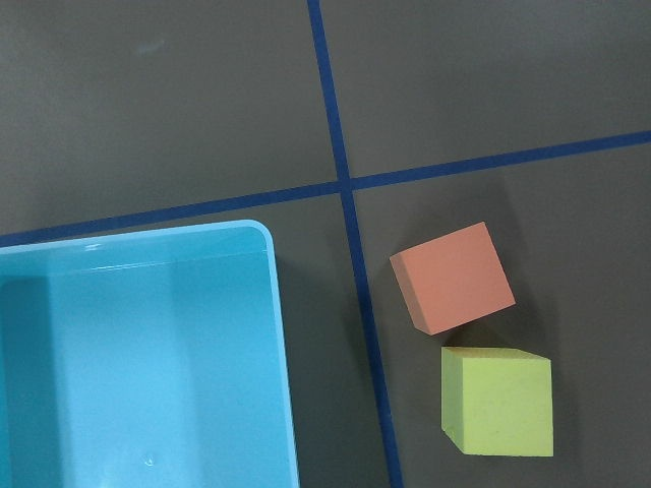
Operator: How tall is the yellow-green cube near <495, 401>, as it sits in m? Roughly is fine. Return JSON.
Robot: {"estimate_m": 0.06}
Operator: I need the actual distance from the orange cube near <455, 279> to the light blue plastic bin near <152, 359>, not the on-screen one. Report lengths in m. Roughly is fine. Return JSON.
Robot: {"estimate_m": 0.24}
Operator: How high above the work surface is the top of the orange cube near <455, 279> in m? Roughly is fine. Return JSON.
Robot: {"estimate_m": 0.06}
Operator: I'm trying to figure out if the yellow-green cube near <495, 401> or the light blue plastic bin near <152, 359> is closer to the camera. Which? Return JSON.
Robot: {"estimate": "yellow-green cube"}
